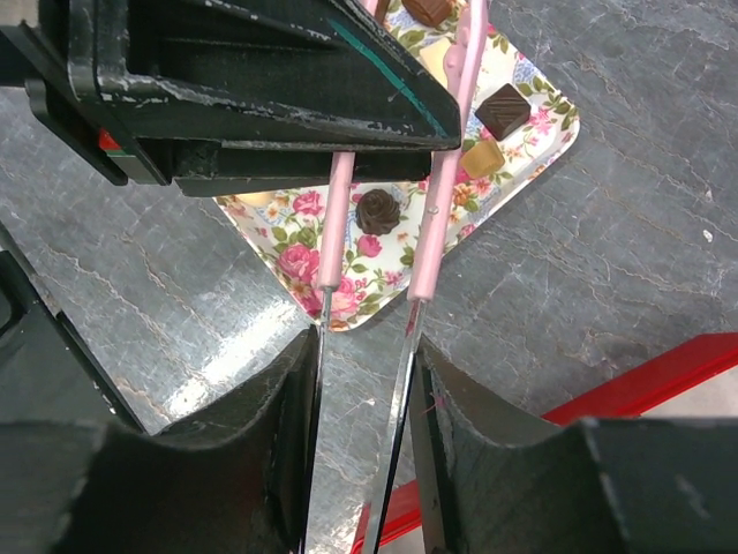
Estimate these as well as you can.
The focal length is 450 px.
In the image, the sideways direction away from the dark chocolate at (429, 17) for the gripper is left.
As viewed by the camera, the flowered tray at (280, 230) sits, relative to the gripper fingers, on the left.
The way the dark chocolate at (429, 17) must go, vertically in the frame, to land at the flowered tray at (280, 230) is down.
